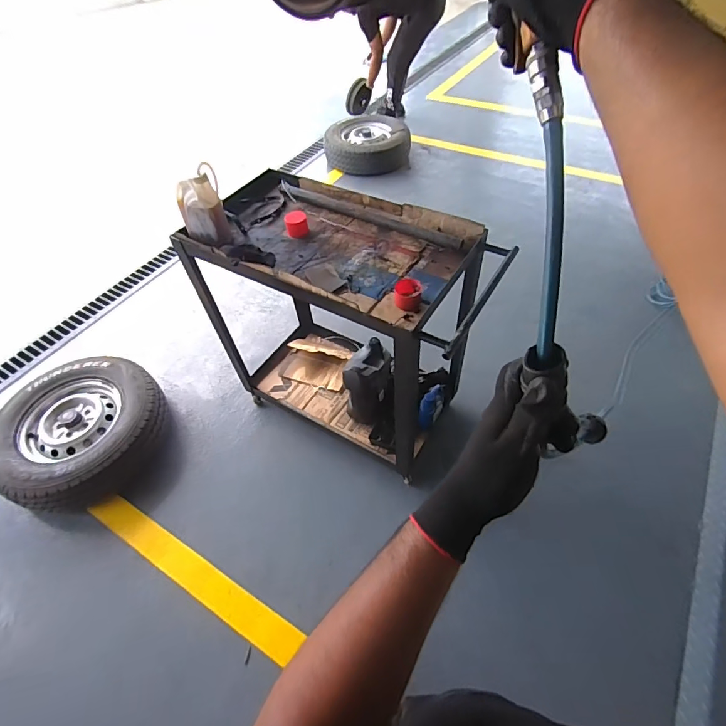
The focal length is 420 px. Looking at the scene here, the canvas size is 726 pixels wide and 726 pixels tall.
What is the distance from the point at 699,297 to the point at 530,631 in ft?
5.40

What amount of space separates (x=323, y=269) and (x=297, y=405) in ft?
2.53

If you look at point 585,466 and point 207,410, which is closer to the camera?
point 585,466

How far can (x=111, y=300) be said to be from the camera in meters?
2.48

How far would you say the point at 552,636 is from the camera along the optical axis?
4.800 feet

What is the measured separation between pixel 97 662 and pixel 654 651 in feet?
5.96

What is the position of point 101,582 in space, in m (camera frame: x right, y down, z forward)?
(-0.919, 0.773, 1.481)

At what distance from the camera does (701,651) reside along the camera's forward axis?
1287 mm

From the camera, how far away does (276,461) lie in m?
1.72

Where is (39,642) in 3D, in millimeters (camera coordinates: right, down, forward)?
(-1088, 938, 1414)

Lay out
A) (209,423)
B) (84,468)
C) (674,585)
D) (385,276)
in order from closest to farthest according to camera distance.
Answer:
(385,276)
(674,585)
(84,468)
(209,423)

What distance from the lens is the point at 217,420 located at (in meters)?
1.84

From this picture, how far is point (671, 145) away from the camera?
22.8 centimetres

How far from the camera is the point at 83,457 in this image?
1581mm

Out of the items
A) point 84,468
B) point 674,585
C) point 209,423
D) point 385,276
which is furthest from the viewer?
point 209,423

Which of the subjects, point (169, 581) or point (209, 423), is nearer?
point (169, 581)

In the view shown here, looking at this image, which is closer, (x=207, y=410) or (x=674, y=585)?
(x=674, y=585)

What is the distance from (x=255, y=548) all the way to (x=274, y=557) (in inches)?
3.27

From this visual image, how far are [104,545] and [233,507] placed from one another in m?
0.46

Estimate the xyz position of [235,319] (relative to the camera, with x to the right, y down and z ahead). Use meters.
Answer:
(-0.701, -0.239, 2.313)

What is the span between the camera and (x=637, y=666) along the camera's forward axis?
4.418 feet

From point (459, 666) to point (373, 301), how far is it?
1.28m

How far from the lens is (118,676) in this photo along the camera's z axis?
1388mm
